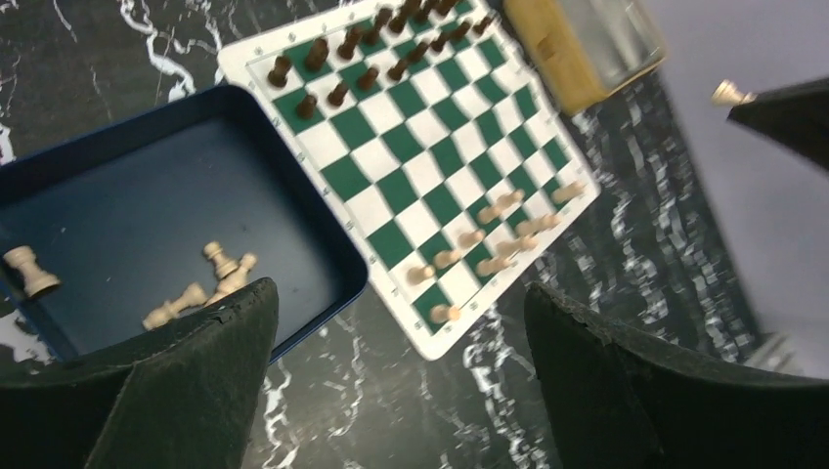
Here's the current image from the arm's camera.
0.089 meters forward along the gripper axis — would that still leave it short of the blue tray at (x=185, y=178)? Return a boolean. true
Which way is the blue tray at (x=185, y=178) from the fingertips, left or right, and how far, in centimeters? Roughly 16.9 centimeters to the left for the blue tray at (x=185, y=178).
